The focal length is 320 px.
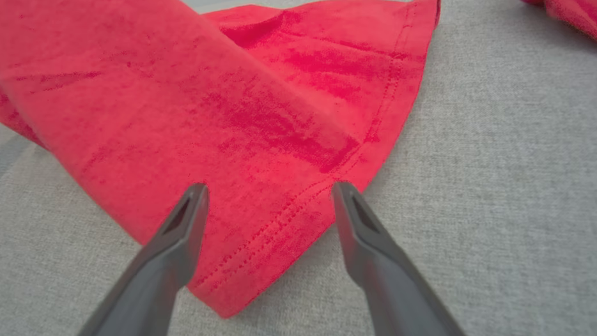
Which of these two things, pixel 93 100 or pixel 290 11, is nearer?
pixel 93 100

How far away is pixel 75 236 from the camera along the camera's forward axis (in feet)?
0.530

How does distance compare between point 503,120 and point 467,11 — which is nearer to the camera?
point 503,120

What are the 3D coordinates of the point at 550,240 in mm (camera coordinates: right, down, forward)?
(91, 26, 123)

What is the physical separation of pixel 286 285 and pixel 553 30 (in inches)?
8.13

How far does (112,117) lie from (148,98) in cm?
1.9

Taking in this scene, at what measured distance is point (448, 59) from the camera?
0.632 ft

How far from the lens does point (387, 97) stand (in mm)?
171

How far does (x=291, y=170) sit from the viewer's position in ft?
0.497

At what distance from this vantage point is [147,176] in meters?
0.138

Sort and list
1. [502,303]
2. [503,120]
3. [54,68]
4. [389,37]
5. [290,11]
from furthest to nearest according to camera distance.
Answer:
[290,11] → [389,37] → [503,120] → [54,68] → [502,303]

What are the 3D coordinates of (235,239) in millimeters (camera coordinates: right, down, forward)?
(-27, 31, 135)

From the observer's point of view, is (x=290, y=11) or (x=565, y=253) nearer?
(x=565, y=253)

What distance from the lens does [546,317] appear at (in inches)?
4.31

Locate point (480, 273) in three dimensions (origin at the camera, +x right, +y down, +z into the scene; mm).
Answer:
(65, 38, 120)

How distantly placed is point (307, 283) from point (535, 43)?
0.602ft

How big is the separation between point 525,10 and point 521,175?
0.443 ft

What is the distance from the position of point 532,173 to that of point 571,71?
72 mm

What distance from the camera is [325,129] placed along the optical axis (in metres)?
0.154

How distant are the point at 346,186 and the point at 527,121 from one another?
0.107 metres

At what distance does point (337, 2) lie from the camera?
209mm

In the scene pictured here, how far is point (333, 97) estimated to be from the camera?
18.0 cm

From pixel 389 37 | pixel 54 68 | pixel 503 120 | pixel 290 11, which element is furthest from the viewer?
pixel 290 11
